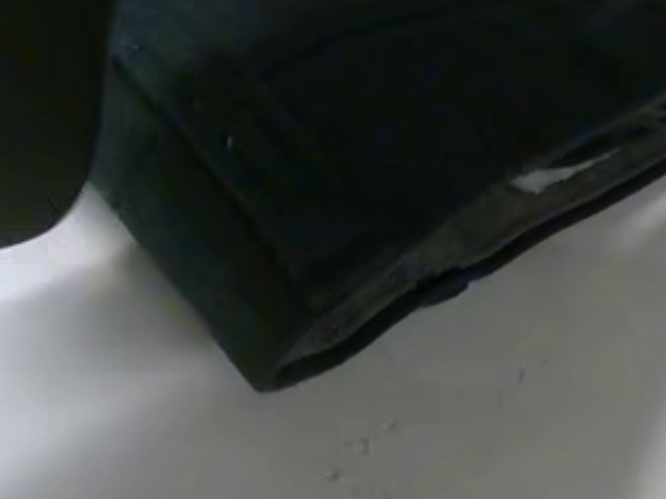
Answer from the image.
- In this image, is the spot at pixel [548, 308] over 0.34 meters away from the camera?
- No
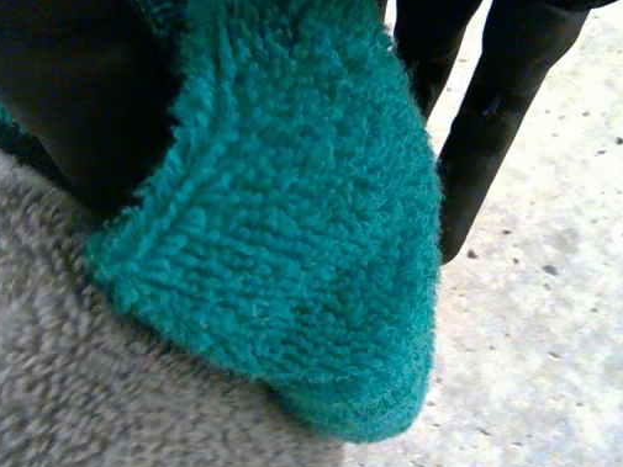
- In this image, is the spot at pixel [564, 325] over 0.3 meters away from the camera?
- Yes
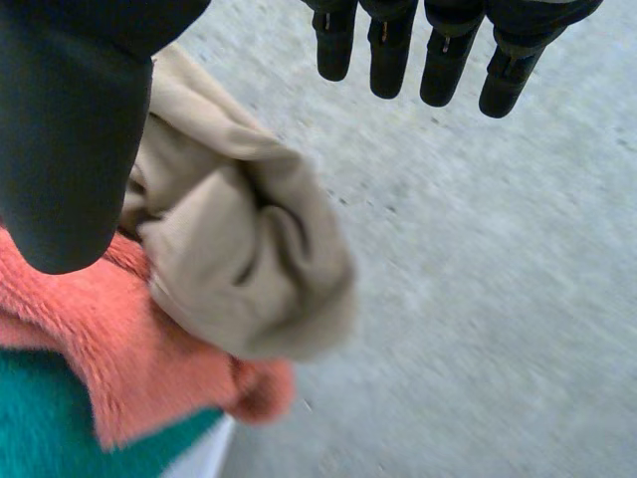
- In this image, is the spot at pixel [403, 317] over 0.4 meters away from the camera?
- Yes
